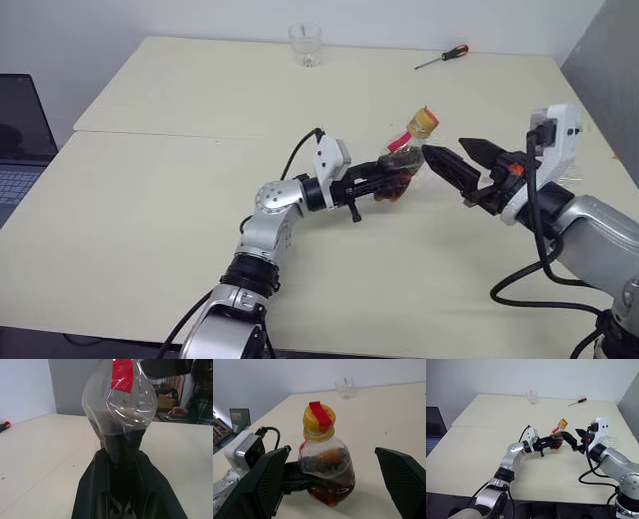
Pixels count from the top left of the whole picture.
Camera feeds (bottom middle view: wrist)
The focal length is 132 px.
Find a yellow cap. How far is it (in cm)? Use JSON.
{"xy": [319, 418], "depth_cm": 10.6}
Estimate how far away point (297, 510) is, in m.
0.276
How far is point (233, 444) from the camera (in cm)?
17.4
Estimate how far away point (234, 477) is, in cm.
23.5
